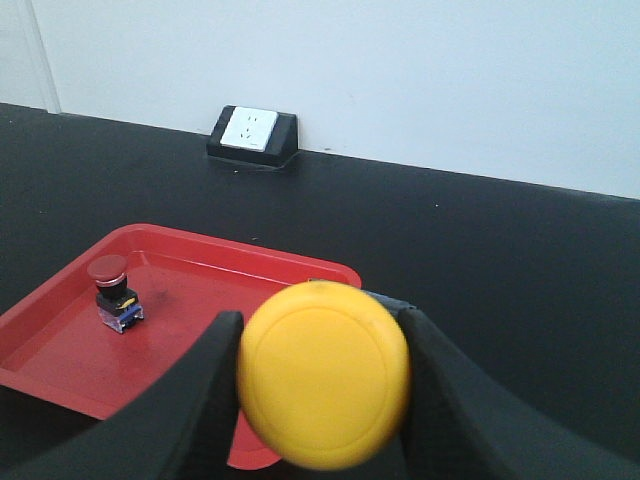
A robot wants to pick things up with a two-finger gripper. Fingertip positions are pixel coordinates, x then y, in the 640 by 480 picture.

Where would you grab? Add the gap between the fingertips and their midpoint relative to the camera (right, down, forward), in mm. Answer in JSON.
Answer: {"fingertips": [[82, 297], [143, 280]], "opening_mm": 58, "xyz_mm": [-210, 67, 510]}

